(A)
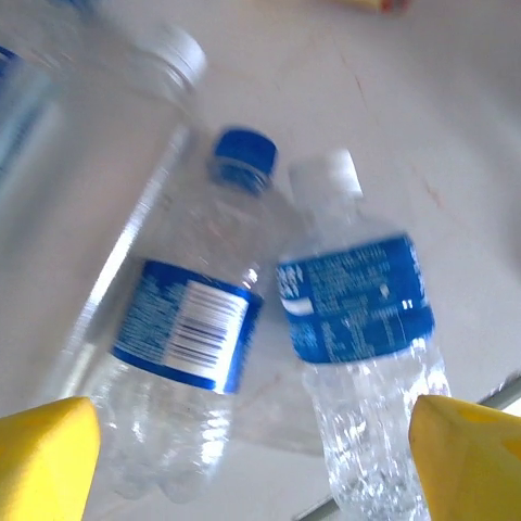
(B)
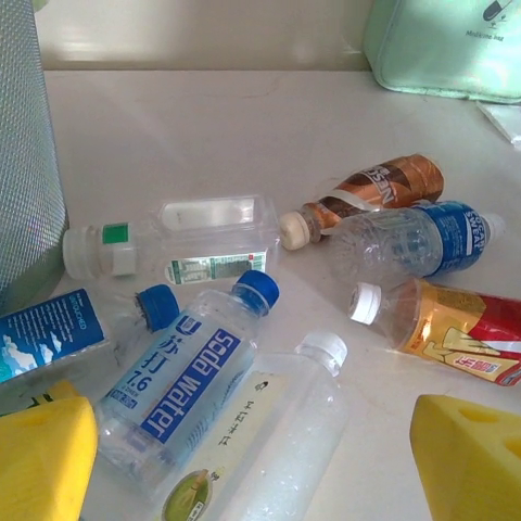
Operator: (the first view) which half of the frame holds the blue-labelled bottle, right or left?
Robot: right
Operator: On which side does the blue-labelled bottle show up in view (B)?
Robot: left
